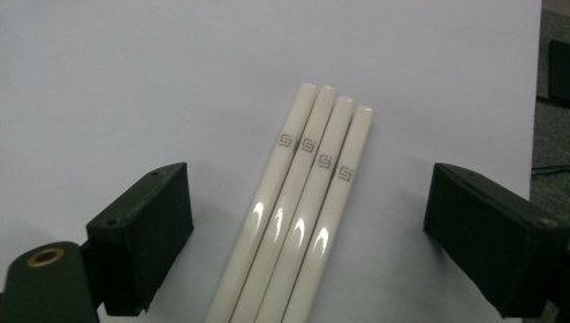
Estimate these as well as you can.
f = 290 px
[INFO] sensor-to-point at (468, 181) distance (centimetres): 7
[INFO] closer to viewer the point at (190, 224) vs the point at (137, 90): point at (190, 224)
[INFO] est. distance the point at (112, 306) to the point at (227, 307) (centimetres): 3
